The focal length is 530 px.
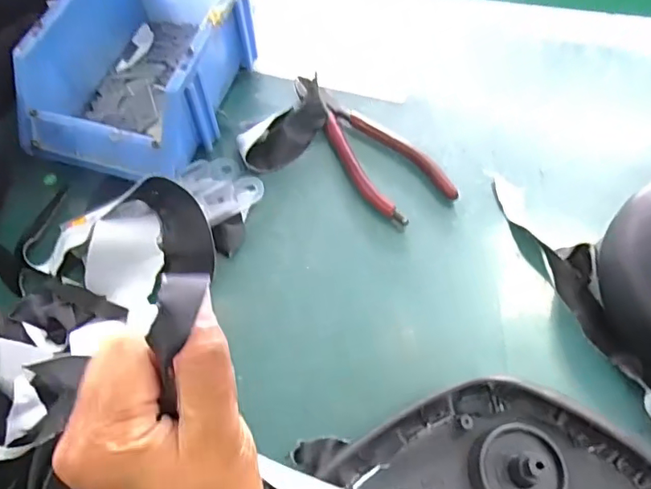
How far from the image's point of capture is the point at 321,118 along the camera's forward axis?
402 mm

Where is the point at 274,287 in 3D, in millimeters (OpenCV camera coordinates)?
(-33, 28, 345)

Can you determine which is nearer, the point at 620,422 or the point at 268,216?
the point at 620,422

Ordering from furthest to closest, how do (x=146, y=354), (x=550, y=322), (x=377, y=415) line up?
(x=550, y=322) > (x=377, y=415) > (x=146, y=354)

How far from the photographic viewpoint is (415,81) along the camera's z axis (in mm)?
444

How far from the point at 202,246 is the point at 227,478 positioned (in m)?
0.182

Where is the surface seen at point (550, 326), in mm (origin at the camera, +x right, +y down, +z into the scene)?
(144, 52, 337)

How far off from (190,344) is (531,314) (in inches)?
9.37

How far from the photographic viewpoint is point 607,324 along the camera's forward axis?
1.075 feet

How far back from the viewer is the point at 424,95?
42.9 cm

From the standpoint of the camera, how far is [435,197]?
38.0cm

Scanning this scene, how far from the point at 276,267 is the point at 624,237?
214 millimetres

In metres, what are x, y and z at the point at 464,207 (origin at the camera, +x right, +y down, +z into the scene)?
(0.099, -0.026, 0.375)

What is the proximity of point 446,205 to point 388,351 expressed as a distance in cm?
11.7

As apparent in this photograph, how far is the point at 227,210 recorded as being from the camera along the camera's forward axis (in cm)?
36.5

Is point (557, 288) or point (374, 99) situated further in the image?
point (374, 99)

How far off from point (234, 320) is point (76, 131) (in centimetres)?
17.0

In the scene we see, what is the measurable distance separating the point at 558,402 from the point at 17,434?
0.277 metres

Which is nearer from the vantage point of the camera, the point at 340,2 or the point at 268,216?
the point at 268,216

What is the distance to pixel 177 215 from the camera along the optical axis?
1.136 ft

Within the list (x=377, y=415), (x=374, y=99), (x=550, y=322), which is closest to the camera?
(x=377, y=415)

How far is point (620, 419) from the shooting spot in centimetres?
30.9

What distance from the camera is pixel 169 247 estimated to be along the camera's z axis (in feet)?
1.129
